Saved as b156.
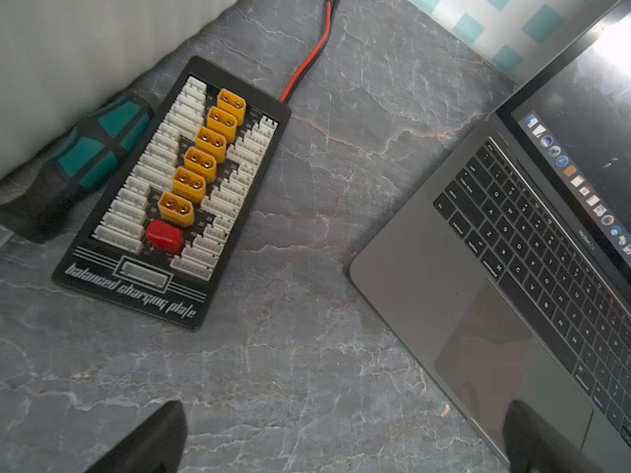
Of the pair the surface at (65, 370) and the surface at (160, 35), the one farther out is the surface at (160, 35).
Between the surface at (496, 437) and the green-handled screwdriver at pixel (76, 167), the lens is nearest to the green-handled screwdriver at pixel (76, 167).
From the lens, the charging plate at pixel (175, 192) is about 177 millimeters away.
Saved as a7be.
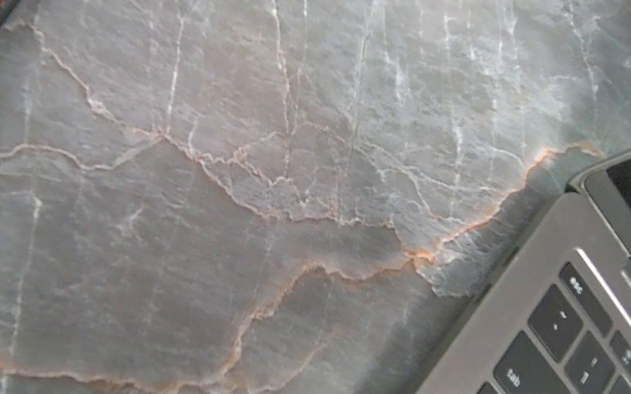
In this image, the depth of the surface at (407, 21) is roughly 140 millimeters.
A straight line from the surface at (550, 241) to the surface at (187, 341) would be 113 millimeters long.
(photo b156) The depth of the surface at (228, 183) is 191 millimeters.
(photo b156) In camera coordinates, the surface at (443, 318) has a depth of 225 millimeters.
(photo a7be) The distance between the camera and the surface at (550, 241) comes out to 142 millimeters.
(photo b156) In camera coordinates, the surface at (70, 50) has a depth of 142 millimeters.
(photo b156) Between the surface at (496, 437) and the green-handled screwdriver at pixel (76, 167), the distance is 292 millimeters.
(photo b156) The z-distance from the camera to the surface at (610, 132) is 252 millimeters.
